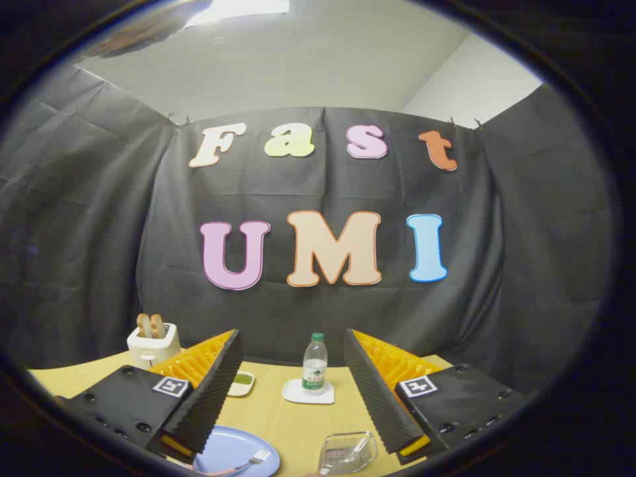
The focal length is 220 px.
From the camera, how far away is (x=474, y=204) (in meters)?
0.813

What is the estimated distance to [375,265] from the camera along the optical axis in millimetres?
767

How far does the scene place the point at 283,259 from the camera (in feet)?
2.534

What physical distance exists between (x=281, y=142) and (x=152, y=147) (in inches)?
29.07

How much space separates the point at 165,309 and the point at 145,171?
797mm

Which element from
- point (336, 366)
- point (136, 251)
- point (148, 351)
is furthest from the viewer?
point (136, 251)

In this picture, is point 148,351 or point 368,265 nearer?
point 148,351

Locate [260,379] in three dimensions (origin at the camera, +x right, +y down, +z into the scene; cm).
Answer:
(-16.5, 49.3, 51.1)

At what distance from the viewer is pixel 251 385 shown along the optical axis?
0.450 meters

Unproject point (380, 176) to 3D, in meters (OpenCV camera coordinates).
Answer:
(0.264, -0.297, 0.849)

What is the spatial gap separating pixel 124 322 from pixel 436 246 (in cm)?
144.7

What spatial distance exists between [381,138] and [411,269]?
696 mm

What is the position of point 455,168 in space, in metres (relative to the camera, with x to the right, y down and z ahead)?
(0.689, -0.402, 0.868)

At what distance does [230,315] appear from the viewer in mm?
725

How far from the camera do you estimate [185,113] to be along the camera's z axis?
1355 mm

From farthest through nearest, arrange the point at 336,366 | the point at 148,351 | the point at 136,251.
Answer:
1. the point at 136,251
2. the point at 336,366
3. the point at 148,351

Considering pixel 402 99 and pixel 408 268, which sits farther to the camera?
pixel 402 99

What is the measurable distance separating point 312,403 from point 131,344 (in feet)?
1.624

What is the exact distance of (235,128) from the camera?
0.916 metres

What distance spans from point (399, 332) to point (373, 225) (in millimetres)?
478

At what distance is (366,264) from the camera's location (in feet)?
2.520

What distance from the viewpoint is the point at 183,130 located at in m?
0.911

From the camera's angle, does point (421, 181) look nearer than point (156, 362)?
No
